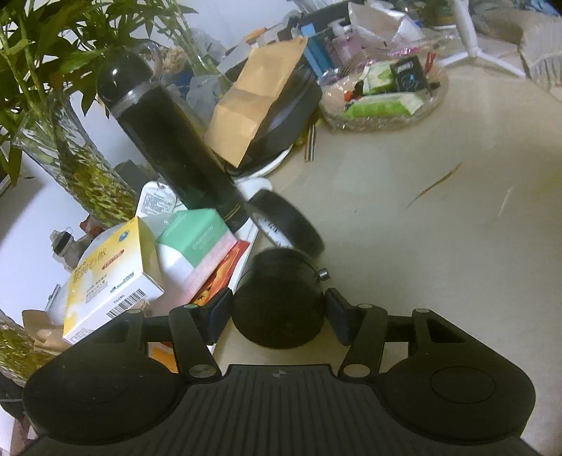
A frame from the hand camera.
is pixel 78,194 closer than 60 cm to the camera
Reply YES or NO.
YES.
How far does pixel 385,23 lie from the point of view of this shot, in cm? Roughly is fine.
41 cm.
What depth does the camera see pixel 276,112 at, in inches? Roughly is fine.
13 in.
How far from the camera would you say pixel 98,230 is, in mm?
550 mm.
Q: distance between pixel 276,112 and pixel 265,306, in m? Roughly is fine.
0.28 m.
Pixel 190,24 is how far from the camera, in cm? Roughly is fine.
102 cm.
